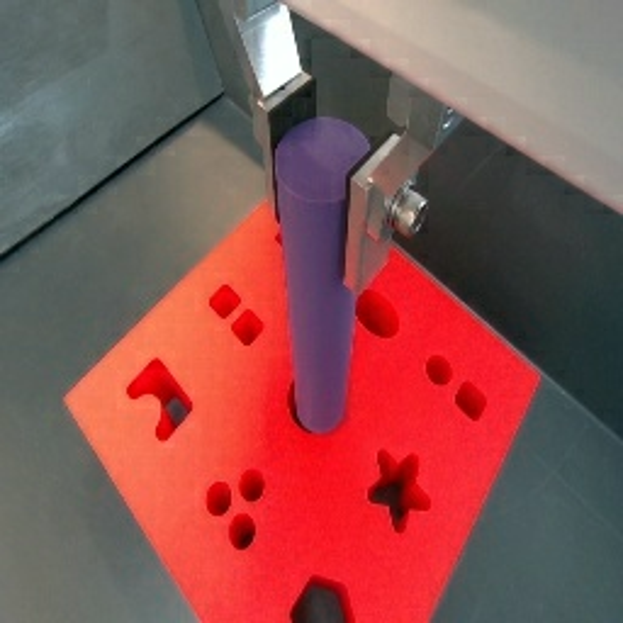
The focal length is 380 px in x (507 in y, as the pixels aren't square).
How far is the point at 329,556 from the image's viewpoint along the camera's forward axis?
212mm

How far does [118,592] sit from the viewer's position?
0.808 ft

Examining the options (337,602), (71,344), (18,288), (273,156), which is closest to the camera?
(273,156)

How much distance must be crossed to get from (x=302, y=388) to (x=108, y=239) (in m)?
0.27

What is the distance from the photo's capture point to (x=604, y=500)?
27.7cm

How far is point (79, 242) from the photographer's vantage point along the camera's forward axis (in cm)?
36.5

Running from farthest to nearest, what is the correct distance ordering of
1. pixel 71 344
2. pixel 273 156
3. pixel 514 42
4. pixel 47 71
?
pixel 47 71
pixel 71 344
pixel 273 156
pixel 514 42

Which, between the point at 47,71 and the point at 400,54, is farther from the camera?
the point at 47,71

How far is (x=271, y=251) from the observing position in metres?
0.30

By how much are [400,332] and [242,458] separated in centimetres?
12.8

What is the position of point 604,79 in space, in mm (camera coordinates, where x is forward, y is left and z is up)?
(56, -45, 26)

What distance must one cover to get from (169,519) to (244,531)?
0.146 feet

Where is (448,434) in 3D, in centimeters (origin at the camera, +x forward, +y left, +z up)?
(24.2, -9.2, -5.9)

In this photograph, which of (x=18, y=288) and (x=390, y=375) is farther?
(x=18, y=288)

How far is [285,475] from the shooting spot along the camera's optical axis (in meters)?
0.23

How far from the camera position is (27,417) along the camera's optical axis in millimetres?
293

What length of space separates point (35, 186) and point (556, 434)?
49.1 centimetres

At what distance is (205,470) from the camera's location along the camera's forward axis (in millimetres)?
229

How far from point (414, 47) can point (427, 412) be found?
8.04 inches

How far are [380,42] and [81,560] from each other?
0.964 ft

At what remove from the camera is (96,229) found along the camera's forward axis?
37.1 centimetres

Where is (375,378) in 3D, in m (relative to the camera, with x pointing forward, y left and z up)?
(0.257, -0.048, -0.034)

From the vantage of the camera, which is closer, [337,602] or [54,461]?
[337,602]
